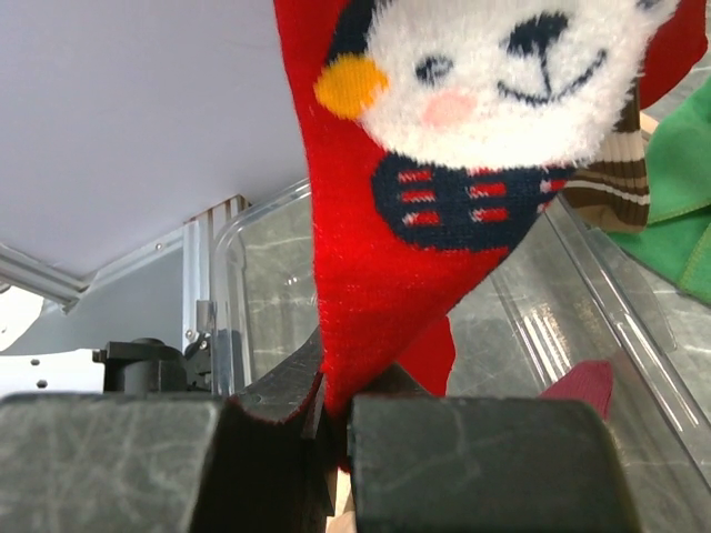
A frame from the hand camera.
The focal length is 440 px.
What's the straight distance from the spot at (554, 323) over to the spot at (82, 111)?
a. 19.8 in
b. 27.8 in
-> a
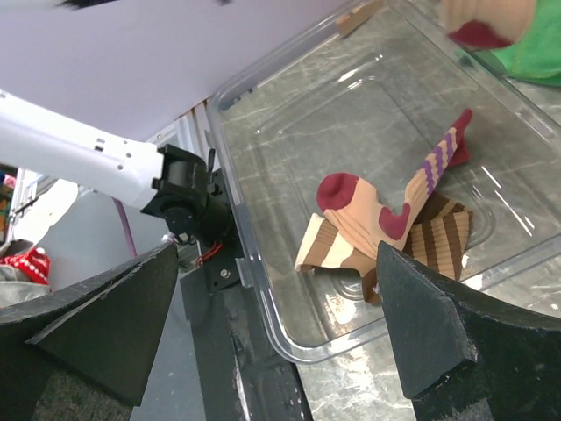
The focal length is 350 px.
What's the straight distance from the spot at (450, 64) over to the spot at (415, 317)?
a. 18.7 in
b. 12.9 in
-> a
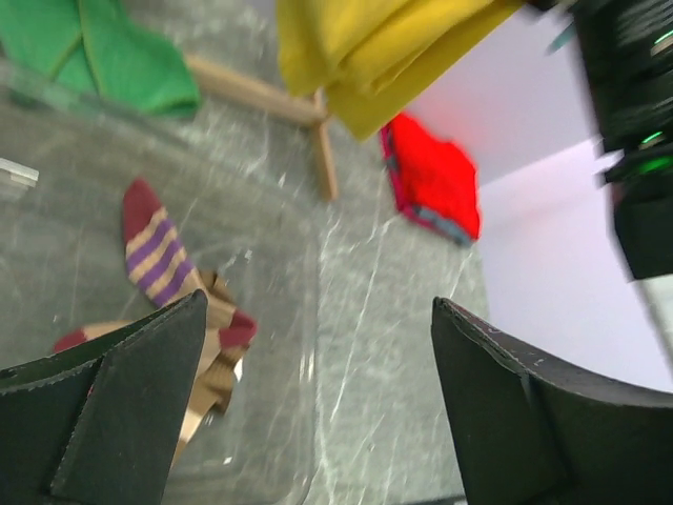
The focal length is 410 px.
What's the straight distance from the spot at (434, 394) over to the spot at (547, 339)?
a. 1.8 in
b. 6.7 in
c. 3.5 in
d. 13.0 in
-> d
